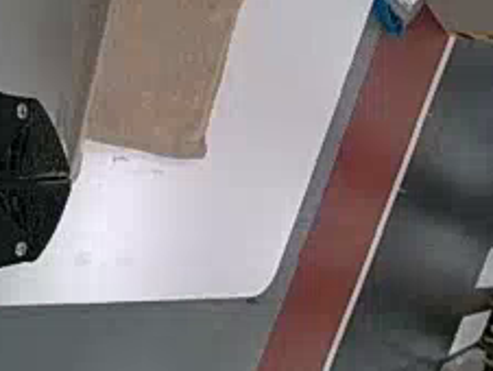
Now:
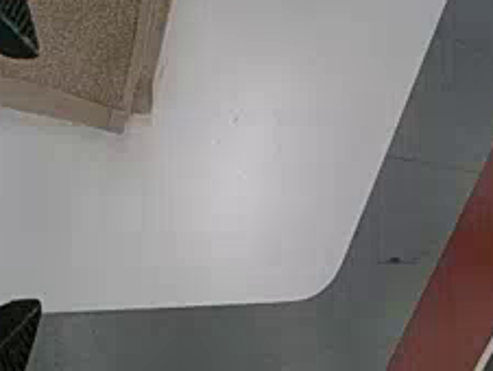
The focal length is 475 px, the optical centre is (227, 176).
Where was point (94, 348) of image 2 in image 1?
out of view
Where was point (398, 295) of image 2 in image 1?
[252, 333]
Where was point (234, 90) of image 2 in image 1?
[236, 152]
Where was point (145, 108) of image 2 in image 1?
[201, 154]
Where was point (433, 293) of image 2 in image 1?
[279, 329]
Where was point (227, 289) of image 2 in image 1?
[217, 286]
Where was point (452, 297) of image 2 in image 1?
[293, 332]
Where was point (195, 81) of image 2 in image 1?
[219, 146]
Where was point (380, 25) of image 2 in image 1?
[306, 115]
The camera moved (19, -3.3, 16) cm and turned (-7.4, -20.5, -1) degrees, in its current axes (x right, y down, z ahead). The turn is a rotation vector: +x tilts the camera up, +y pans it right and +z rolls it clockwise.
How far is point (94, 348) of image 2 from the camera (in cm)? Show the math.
In image 1: out of view, so can't triangulate
Depth ≈ 137.2 cm
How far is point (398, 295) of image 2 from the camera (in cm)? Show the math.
In image 1: (252, 333)
Lens distortion: small
Without the rotation = (252, 333) rotated by (7.4, 20.5, 1) degrees = (427, 279)
Parallax in x = 427 - 398 = 29 px
Pixels from centre = 427 - 227 = 200 px
Depth = (focal length · move right - pixels from centre · move ahead) / parallax = (475 · 19 - 200 · 16) / 29 = (9025 - 3200) / 29 = 5825 / 29 = 200.9 cm
